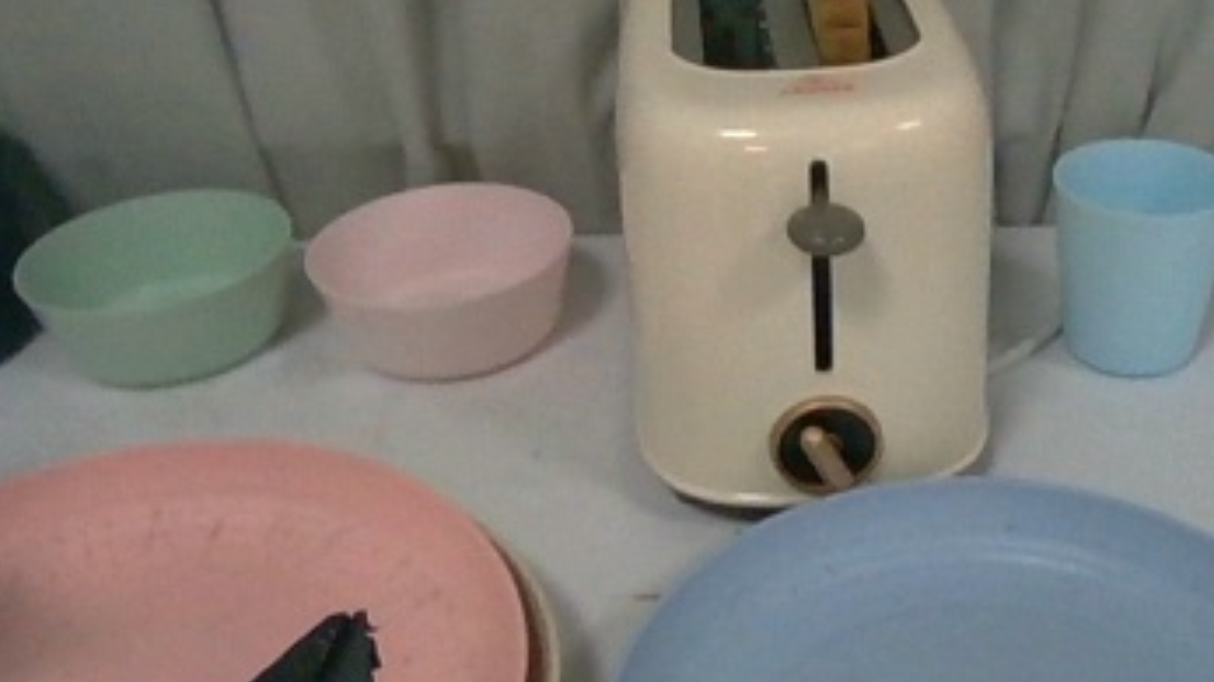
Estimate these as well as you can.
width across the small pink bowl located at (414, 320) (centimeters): 11.0
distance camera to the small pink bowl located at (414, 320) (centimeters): 59.6
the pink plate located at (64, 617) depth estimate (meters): 0.470
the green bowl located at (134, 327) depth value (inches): 23.5
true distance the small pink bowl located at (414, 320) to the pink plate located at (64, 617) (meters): 0.183
